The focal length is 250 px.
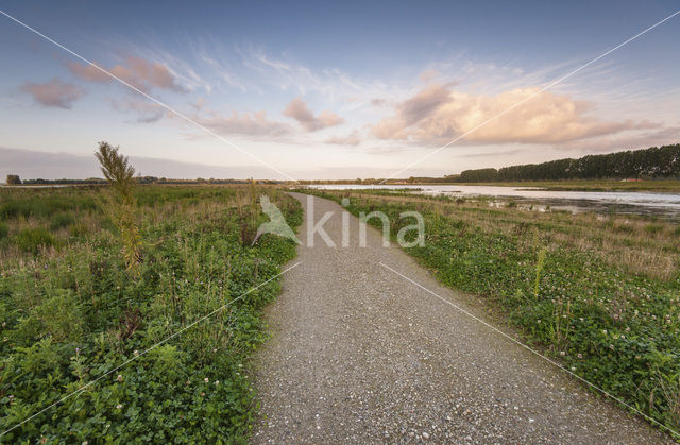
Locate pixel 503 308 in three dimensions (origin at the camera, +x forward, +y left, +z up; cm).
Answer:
(569, -367, -194)

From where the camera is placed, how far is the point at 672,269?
7070mm

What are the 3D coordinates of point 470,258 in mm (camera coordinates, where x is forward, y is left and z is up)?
(8172, -4204, -1167)

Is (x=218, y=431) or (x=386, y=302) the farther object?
(x=386, y=302)

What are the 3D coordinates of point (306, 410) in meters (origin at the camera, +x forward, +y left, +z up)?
(3.20, 0.42, -2.38)

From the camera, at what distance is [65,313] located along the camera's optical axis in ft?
11.7

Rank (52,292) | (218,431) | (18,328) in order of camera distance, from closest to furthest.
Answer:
(218,431) → (18,328) → (52,292)

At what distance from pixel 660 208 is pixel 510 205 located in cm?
1445

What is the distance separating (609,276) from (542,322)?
143 inches

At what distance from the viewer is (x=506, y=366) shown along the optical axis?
4.01 meters

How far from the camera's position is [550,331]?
4.48m

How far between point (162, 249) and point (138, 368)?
5.20 metres

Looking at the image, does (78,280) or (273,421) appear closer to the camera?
(273,421)

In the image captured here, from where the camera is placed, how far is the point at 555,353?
164 inches

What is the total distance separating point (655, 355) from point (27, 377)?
25.0 feet

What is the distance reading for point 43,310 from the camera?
11.3 ft

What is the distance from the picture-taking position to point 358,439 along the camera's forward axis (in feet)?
9.41

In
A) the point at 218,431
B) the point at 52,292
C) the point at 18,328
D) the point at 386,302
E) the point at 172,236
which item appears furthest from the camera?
the point at 172,236

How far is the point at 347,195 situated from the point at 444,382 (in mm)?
32499

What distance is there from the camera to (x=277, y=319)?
530cm

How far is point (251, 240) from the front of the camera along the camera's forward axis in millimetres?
9023

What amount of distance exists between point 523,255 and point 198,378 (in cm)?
937

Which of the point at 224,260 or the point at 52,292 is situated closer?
the point at 52,292
